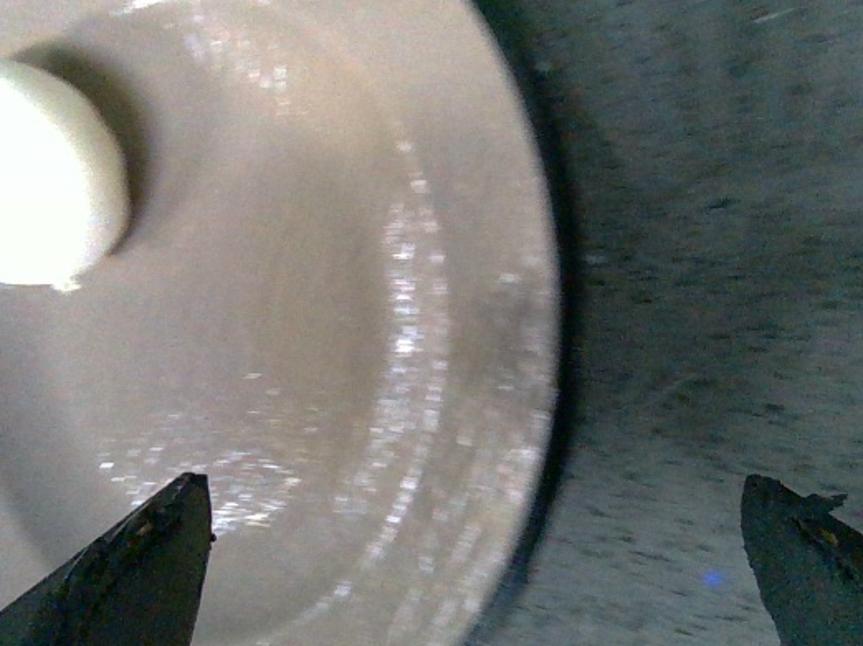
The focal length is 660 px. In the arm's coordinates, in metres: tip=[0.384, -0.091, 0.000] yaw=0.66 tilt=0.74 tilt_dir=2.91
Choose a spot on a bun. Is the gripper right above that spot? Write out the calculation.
Bun: at (12, 172)
Spot straight below the gripper: (562, 455)
Error right in the picture ≈ -0.133 m
Error up in the picture ≈ 0.069 m
Picture right, in the arm's axes = (cos(yaw), sin(yaw)) = (cos(0.66), sin(0.66)) = (0.790, 0.613)
Picture up, in the arm's axes = (-sin(yaw), cos(yaw)) = (-0.613, 0.790)
Move = error right * picture right + error up * picture up = -0.133 * (0.790, 0.613) + 0.069 * (-0.613, 0.790) = (-0.147, -0.027) m
Target = tip + move = (0.384, -0.091) + (-0.147, -0.027) = (0.237, -0.118) m
Length of the move = sqrt((-0.147)^2 + (-0.027)^2) = 0.149 m
Lined up (within 0.02 m)? 0.149 >= 0.02, so no
